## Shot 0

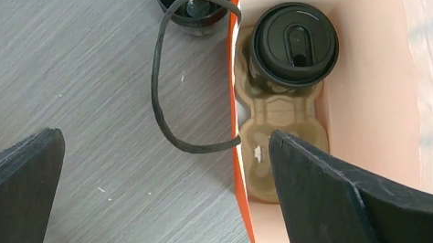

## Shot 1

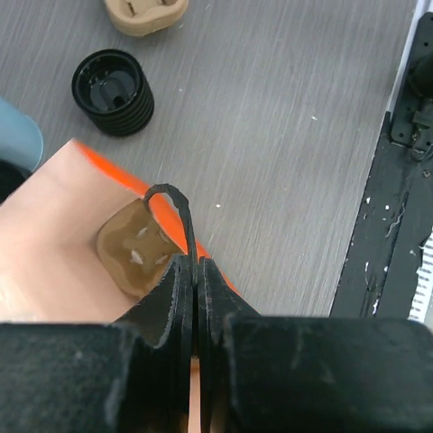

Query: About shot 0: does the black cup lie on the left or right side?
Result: right
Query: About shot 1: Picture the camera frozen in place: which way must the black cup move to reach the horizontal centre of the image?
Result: right
